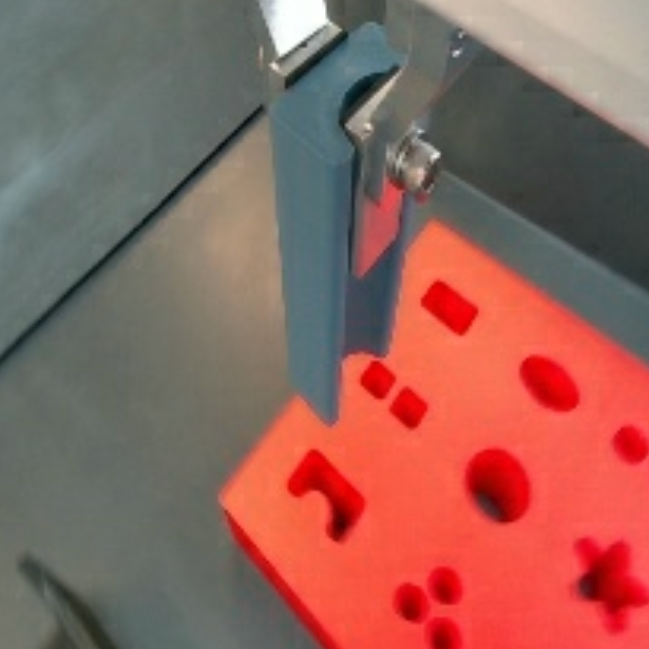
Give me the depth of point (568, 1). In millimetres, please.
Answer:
64
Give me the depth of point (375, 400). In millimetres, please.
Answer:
320
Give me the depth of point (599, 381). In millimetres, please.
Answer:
324
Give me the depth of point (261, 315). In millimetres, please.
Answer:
413
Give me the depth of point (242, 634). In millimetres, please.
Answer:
305
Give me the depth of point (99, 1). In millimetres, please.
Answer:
447
